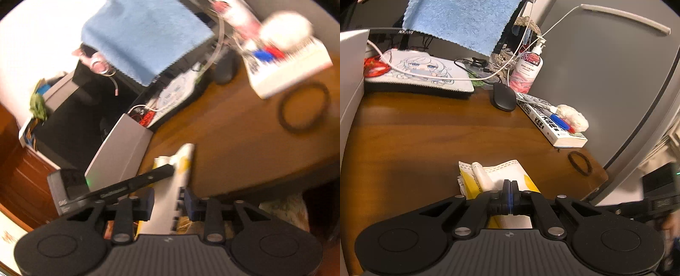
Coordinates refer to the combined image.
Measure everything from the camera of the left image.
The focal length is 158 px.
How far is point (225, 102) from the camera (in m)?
0.25
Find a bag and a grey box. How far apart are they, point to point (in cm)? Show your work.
Bag: pixel (182, 165), depth ≈ 22.5 cm
Grey box: pixel (121, 148), depth ≈ 40.4 cm
Difference in the image plane ≈ 14.9 cm
Depth difference = 40.4 − 22.5 = 17.9 cm
Distance = √(difference in the image plane² + depth difference²) = √(14.9² + 17.9²) = 23.3 cm
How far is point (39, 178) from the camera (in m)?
1.80
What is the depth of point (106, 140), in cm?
38.6
